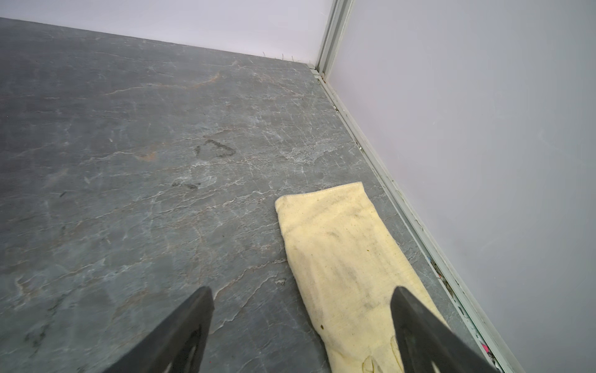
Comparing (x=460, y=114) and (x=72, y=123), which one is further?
(x=460, y=114)

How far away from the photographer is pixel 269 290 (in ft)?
0.63

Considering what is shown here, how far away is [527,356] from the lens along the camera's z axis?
0.24 m

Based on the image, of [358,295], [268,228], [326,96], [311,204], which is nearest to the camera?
[358,295]

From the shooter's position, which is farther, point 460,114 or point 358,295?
point 460,114

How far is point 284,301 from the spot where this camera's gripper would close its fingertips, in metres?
0.11

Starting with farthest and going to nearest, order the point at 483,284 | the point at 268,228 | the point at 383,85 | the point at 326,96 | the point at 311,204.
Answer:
the point at 326,96 → the point at 383,85 → the point at 483,284 → the point at 311,204 → the point at 268,228

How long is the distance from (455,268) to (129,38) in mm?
673

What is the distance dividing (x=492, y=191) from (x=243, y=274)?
316 mm

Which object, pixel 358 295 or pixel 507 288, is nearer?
pixel 358 295

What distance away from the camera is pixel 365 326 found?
18.4 centimetres

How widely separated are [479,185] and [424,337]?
0.29 m

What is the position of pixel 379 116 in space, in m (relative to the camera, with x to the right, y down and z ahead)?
(0.162, -0.122, 0.430)

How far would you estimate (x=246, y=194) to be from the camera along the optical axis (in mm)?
250

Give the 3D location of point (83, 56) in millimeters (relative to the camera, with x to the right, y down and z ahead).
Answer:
(-341, -179, 327)

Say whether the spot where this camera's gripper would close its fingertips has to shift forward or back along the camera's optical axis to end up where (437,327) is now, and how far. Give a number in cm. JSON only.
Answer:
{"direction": "back", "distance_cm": 2.6}

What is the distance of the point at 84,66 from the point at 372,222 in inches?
18.40

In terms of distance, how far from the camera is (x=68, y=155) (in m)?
0.22

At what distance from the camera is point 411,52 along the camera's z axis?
0.35 m

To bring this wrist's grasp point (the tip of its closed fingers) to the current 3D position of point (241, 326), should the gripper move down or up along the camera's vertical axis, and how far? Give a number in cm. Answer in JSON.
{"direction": "down", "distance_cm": 6.2}

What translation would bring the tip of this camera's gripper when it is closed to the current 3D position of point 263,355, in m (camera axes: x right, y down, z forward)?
(-0.029, 0.079, 0.069)

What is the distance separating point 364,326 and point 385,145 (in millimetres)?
325

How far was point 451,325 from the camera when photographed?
0.22m

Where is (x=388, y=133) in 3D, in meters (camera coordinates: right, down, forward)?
(0.172, -0.085, 0.415)

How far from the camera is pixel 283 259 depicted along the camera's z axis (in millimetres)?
214

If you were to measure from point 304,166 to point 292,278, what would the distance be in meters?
0.15

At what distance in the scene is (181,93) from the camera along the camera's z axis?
1.093ft
